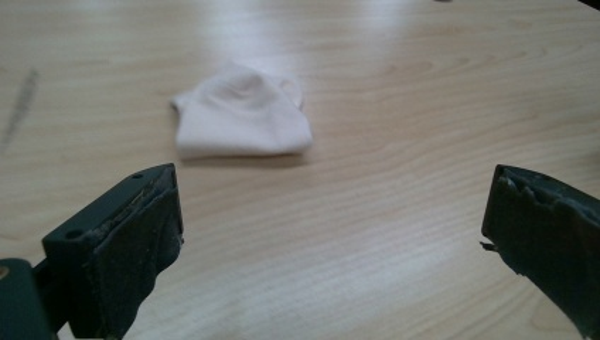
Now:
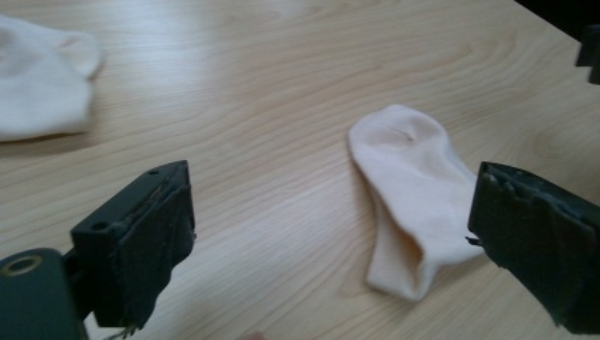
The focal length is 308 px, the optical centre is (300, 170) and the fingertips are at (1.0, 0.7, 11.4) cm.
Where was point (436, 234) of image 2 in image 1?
out of view
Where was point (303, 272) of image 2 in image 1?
[492, 297]
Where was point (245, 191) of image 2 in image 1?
[430, 217]
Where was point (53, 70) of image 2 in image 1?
[285, 105]
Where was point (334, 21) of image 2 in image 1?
[483, 72]
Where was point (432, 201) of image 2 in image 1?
out of view
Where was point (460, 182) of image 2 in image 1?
out of view
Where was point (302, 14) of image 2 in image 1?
[452, 65]
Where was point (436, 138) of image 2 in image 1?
out of view
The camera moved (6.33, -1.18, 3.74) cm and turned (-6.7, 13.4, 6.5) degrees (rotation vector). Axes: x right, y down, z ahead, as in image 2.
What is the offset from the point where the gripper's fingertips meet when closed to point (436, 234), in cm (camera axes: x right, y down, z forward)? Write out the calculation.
Same point in image 1: out of view, so can't triangulate
Depth by eye ≈ 15.8 cm
Right of the camera = (x - centre x) × depth / focal length = (436 - 300) × 15.8 / 308 = 7.0 cm
Down from the camera = (y - centre y) × depth / focal length = (234 - 170) × 15.8 / 308 = 3.3 cm
From the fingertips = (right, down, depth) - fingertips = (7.0, 3.3, 15.8) - (1.0, 0.7, 11.4) = (6.0, 2.6, 4.4) cm
Between the fingers? no
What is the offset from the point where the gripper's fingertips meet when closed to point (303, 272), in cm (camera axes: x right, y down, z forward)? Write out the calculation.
Same point in image 1: (492, 297)
Lens distortion: small
With the camera's turn undone = (492, 297) rotated by (6.7, -13.4, -6.5) degrees = (408, 230)
Shift in x = 408 - 303 = 105 px
Pixels from centre = 408 - 300 = 108 px
Depth = (focal length × move right - pixels from centre × move ahead) / shift = (308 × 6.33 - 108 × 3.74) / 105 = (1949.64 - 403.92) / 105 = 1545.72 / 105 = 14.7 cm
Right of the camera = (x - centre x) × depth / focal length = (303 - 300) × 14.7 / 308 = 0.1 cm
Down from the camera = (y - centre y) × depth / focal length = (272 - 170) × 14.7 / 308 = 4.9 cm
From the fingertips = (right, down, depth) - fingertips = (0.1, 4.9, 14.7) - (1.0, 0.7, 11.4) = (-0.9, 4.2, 3.3) cm
Between the fingers? no
